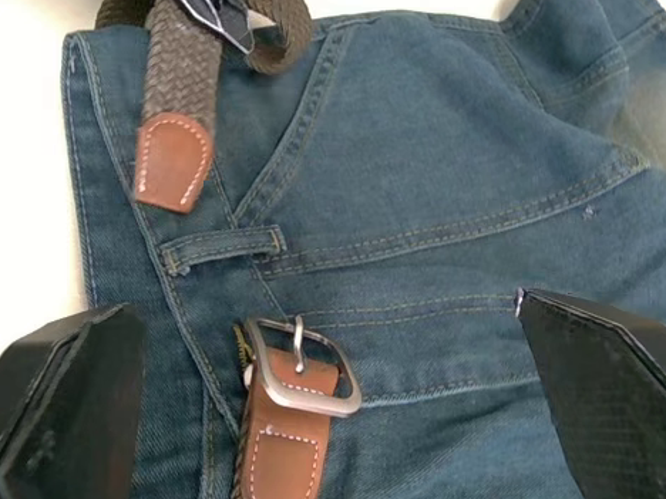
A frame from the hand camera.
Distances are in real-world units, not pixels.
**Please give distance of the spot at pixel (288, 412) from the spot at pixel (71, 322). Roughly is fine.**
The distance separating the spot at pixel (288, 412) and the spot at pixel (71, 322) is roughly 0.11 m.

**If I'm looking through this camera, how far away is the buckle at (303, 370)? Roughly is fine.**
The estimated depth of the buckle at (303, 370) from the camera is 0.18 m.

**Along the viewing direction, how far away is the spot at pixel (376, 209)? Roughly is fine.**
The photo places the spot at pixel (376, 209) at a depth of 0.27 m.

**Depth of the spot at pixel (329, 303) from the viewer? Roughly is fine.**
The distance between the lens and the spot at pixel (329, 303) is 0.22 m.

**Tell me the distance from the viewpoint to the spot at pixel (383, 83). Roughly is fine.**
The spot at pixel (383, 83) is at a depth of 0.31 m.

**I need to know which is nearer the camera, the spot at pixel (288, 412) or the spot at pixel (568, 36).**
Of the spot at pixel (288, 412) and the spot at pixel (568, 36), the lower depth value goes to the spot at pixel (288, 412).

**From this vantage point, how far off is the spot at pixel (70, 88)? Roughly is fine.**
The distance between the camera and the spot at pixel (70, 88) comes out to 0.21 m.

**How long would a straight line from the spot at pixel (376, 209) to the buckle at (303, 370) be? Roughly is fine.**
The straight-line distance between the spot at pixel (376, 209) and the buckle at (303, 370) is 0.11 m.

